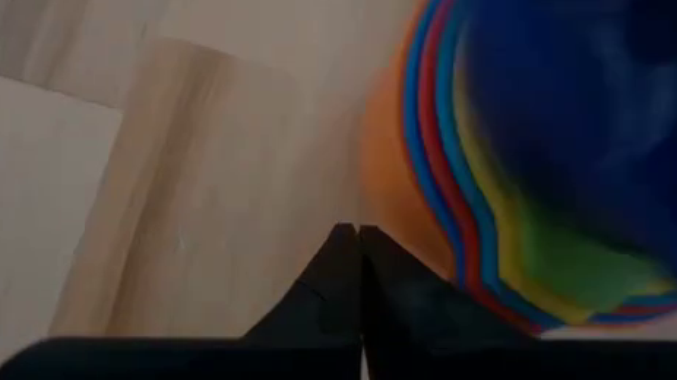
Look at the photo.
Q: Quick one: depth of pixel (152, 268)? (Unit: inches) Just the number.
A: 5.1
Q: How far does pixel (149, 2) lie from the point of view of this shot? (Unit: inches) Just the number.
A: 5.4
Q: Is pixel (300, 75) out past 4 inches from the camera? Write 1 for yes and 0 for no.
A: 1
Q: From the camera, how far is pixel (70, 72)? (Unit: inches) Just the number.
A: 5.1
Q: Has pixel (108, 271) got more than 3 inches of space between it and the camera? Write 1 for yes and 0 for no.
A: 1
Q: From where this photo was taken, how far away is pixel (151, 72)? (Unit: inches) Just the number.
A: 5.3
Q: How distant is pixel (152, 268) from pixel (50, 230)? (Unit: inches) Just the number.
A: 1.1
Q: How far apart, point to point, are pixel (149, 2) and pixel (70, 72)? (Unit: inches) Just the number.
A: 1.2
